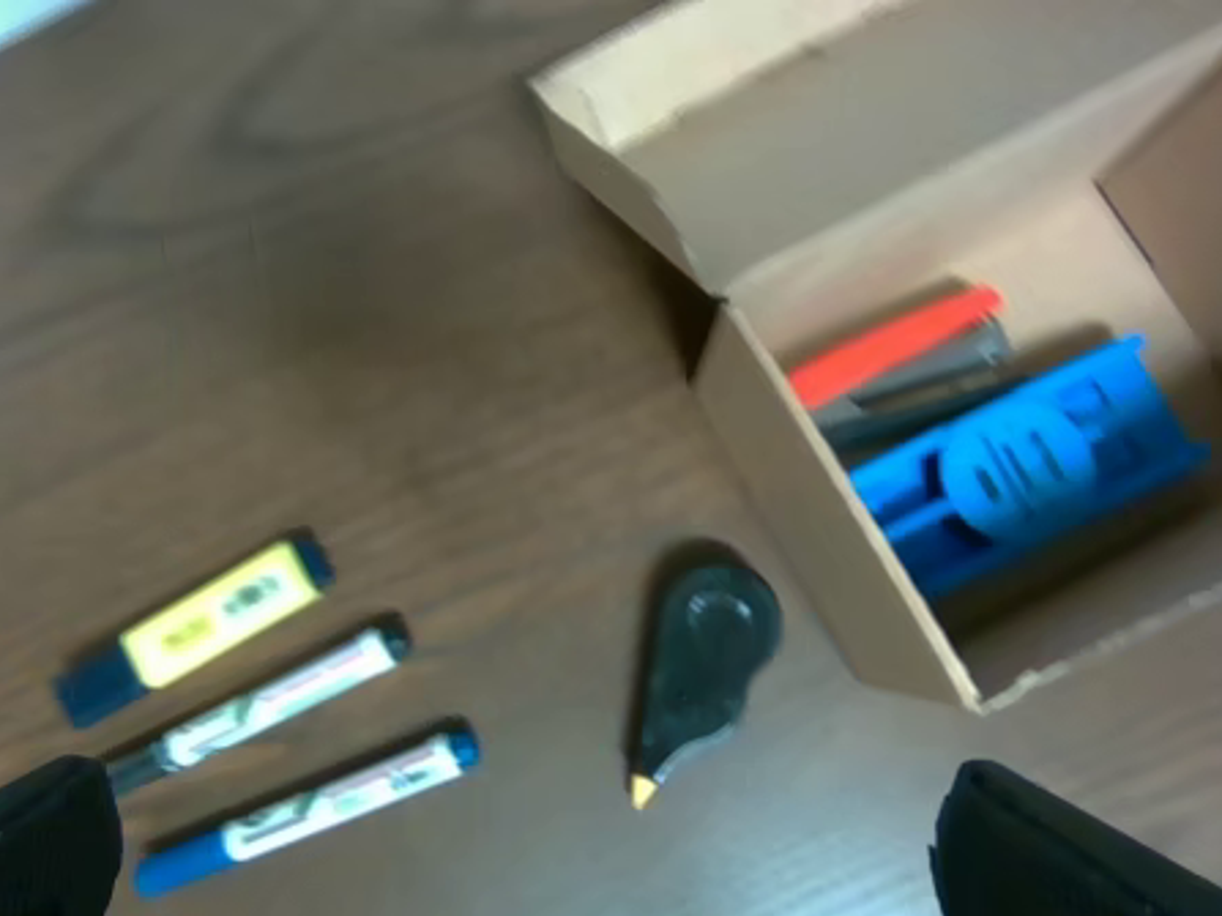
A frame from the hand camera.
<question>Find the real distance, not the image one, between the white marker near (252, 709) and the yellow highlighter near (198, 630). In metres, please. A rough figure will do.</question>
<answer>0.04 m</answer>
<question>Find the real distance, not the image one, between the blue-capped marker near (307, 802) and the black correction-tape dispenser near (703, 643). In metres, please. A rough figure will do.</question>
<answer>0.16 m</answer>
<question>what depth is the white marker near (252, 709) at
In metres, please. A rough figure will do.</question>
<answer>0.34 m</answer>
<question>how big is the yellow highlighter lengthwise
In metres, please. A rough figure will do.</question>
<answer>0.12 m</answer>
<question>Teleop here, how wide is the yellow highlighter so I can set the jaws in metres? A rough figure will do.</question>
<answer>0.03 m</answer>
